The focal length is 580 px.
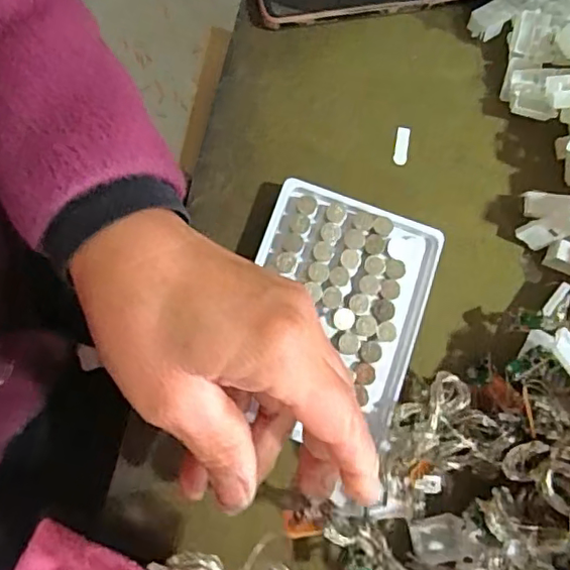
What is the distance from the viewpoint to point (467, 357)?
33.7cm

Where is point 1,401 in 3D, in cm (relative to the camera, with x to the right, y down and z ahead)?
(-18.1, 7.1, 38.0)

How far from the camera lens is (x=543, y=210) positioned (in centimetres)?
32.7

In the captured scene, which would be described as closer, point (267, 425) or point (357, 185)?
point (267, 425)

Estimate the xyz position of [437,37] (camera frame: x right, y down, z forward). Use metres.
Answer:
(0.098, -0.159, 0.351)

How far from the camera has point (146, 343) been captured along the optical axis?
0.208 meters

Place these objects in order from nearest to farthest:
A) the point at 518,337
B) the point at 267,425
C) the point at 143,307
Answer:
the point at 143,307, the point at 267,425, the point at 518,337

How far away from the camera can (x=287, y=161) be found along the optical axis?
0.337 meters

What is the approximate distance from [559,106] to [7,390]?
15.09 inches

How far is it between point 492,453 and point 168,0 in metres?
1.121

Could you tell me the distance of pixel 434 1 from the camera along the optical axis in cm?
34.3

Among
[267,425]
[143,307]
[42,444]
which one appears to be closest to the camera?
[143,307]

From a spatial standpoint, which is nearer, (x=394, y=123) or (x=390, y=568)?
(x=390, y=568)

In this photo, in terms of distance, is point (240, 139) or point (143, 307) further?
point (240, 139)

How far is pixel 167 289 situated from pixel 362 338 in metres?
0.140

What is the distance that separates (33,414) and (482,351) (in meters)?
0.288

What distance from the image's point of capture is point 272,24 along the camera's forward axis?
0.339 meters

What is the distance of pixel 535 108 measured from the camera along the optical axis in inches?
13.20

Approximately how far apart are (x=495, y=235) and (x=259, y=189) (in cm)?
14.3

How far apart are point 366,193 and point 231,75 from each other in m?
0.110

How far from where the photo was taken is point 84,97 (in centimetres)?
22.7

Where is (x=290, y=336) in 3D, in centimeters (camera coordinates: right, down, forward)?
(0.2, 1.7, 21.2)

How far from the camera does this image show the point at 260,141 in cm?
33.7
